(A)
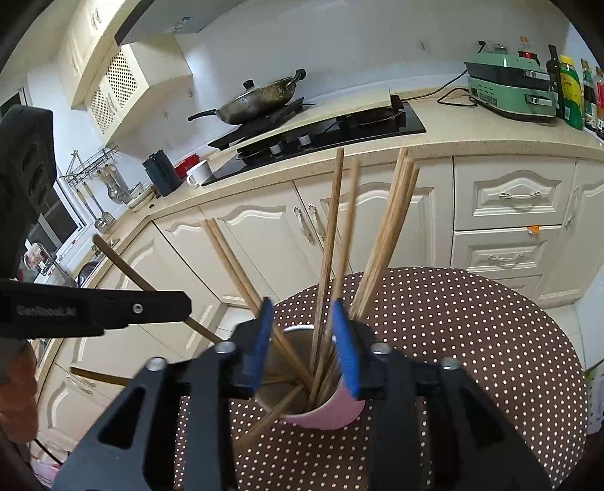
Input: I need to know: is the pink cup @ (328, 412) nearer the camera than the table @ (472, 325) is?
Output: Yes.
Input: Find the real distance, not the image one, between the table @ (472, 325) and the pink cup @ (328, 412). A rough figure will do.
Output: Roughly 0.20 m.
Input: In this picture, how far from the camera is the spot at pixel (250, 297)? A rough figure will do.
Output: Roughly 0.18 m.
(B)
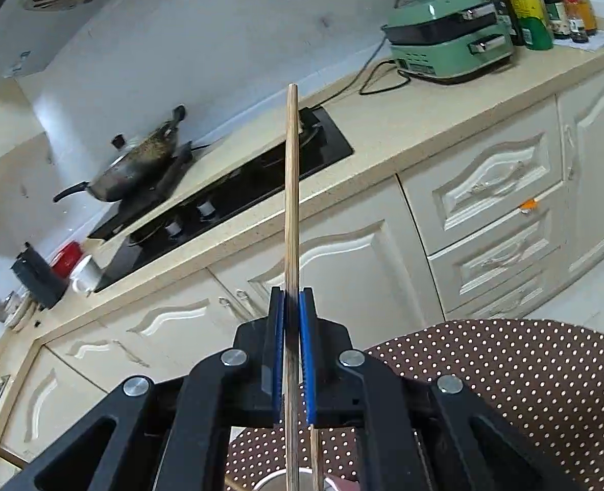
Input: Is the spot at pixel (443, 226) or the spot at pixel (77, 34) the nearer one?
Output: The spot at pixel (443, 226).
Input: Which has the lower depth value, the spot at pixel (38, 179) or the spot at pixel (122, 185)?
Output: The spot at pixel (122, 185).
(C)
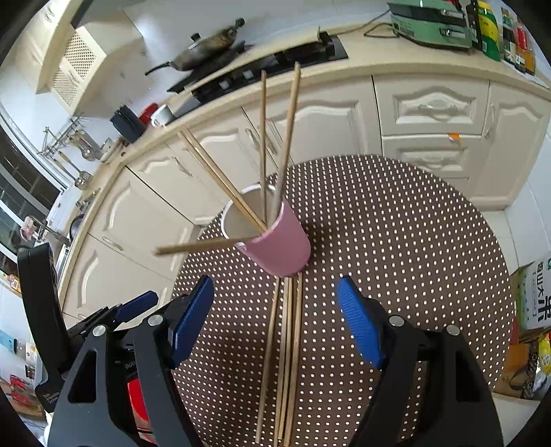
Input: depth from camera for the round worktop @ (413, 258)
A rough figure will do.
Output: Roughly 0.23 m.
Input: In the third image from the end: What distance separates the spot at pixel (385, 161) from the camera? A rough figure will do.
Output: Roughly 0.47 m.
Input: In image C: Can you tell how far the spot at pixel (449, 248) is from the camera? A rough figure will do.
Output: Roughly 0.21 m.
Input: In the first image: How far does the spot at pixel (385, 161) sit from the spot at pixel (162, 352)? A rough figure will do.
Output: Roughly 1.24 m.
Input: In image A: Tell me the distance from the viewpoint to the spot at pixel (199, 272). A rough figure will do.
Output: Roughly 1.16 m.
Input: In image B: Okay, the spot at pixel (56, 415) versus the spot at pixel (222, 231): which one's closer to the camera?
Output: The spot at pixel (222, 231).
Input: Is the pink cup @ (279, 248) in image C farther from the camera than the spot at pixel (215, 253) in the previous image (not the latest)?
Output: No.
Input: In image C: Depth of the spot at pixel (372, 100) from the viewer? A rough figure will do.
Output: Roughly 0.48 m.
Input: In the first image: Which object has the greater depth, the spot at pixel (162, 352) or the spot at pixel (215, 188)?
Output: The spot at pixel (162, 352).
